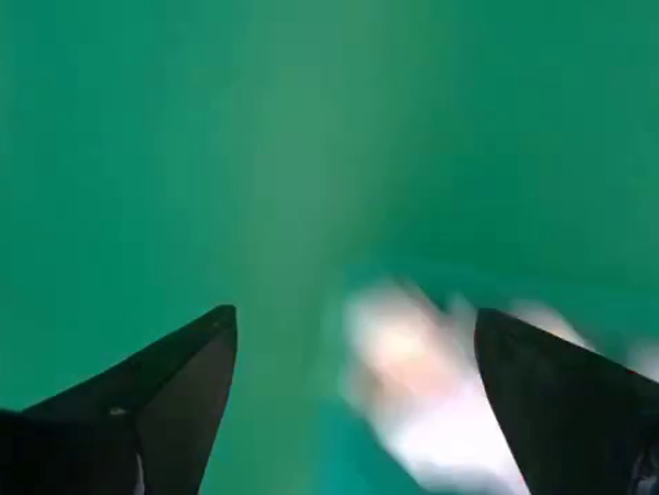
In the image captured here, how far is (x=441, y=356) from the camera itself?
187 mm

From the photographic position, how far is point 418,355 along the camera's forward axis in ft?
0.614

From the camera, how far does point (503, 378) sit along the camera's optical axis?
0.085 metres

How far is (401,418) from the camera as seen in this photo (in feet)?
0.627

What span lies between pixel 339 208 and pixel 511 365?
0.160 meters

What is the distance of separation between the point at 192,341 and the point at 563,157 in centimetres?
20.9

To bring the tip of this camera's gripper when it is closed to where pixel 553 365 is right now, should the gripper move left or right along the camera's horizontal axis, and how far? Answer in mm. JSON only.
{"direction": "right", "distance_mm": 35}

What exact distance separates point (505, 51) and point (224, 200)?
162 millimetres

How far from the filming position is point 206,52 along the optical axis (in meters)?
0.240

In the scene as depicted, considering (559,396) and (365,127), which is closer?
(559,396)

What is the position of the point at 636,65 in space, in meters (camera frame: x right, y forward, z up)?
(0.145, 0.219, 0.086)

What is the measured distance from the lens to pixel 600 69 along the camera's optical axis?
221mm

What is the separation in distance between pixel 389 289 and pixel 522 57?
133mm

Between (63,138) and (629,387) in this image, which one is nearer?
(629,387)

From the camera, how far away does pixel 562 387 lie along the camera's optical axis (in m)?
0.072

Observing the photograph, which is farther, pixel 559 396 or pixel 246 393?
pixel 246 393

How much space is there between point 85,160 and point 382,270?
181 mm

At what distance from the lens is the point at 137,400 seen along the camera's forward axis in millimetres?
60

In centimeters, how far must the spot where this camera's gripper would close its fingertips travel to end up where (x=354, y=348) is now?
10.5

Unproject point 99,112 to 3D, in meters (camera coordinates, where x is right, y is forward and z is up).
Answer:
(-0.132, 0.247, 0.078)

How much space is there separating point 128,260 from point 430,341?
0.564 ft

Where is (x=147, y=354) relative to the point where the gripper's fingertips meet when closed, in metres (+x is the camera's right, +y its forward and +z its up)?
(-0.035, -0.034, 0.001)

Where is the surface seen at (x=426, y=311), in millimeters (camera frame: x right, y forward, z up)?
(44, 208, -30)

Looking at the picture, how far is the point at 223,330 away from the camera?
0.091 meters

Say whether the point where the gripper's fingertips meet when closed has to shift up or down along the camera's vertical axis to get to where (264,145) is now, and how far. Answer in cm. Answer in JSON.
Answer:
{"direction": "up", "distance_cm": 7.5}
